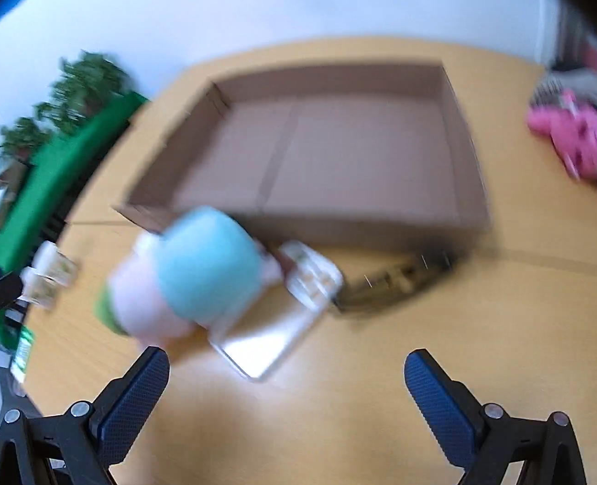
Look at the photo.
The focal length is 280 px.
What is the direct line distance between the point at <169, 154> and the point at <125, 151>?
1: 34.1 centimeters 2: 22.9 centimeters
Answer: 1
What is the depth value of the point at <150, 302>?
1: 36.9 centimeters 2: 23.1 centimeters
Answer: 2
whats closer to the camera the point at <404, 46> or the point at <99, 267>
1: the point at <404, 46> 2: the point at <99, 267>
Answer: 2
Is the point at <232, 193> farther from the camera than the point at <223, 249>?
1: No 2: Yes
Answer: 2
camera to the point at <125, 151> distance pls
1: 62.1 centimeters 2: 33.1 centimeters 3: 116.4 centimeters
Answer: 1
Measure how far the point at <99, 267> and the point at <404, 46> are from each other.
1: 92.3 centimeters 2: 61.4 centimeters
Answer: 1
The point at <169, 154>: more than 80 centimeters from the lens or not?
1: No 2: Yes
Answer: 1
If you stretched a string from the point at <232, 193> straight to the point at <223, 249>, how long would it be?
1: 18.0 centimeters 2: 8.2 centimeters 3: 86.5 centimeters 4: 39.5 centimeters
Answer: 1
